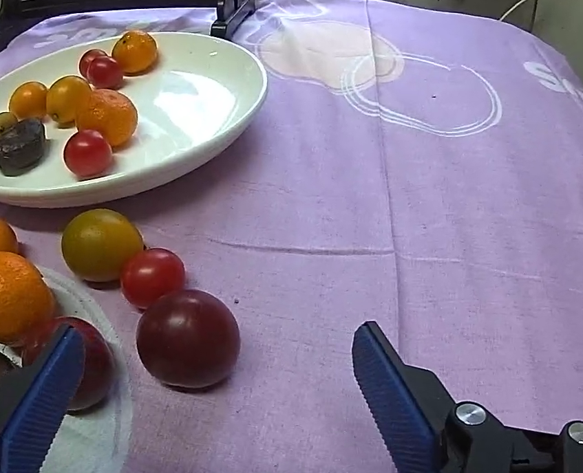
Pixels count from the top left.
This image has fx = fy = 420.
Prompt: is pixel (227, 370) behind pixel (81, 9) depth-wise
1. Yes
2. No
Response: 2

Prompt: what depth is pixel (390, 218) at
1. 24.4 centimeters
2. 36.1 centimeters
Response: 1

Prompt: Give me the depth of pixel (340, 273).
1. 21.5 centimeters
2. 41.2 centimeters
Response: 1

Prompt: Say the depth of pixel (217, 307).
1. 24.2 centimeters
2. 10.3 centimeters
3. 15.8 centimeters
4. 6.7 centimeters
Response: 3

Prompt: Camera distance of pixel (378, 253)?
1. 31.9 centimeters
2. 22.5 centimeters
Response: 2

